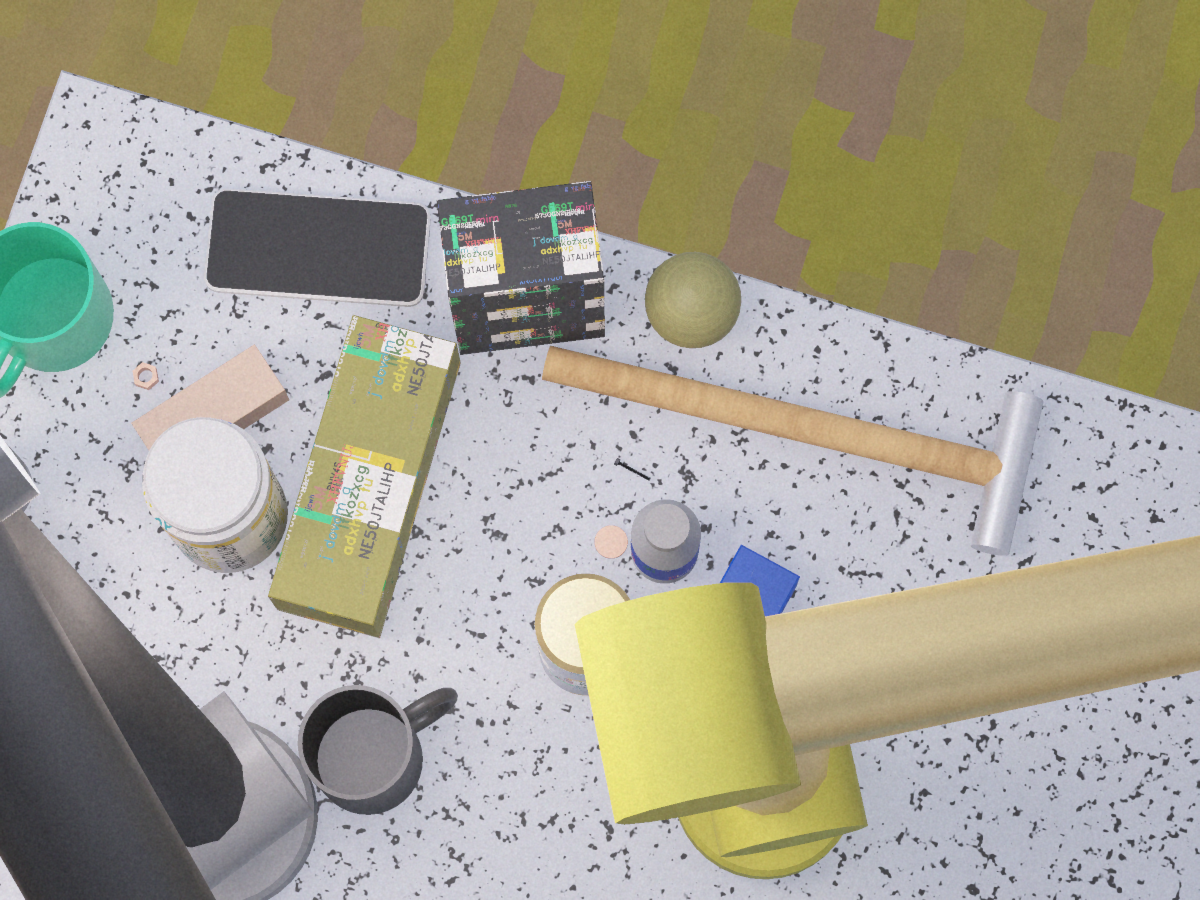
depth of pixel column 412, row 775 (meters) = 2.14
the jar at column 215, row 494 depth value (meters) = 2.08
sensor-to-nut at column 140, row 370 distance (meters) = 2.24
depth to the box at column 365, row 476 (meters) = 2.17
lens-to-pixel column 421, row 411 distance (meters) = 2.18
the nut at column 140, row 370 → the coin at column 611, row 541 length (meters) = 0.35
